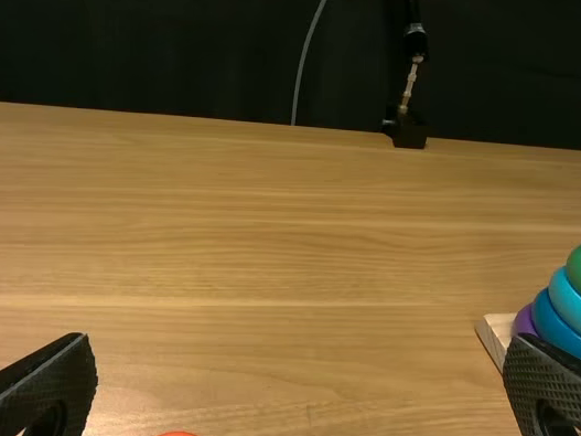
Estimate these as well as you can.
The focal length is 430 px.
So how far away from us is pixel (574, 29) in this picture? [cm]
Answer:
I'd estimate 68.0 cm.
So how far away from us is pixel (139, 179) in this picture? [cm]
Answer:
I'd estimate 44.0 cm.
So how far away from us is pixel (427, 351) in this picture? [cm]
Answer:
I'd estimate 30.0 cm.
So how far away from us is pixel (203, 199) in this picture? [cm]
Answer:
I'd estimate 42.4 cm.
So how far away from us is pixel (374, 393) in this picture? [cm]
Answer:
I'd estimate 26.6 cm.
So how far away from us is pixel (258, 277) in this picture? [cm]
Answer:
I'd estimate 34.1 cm.
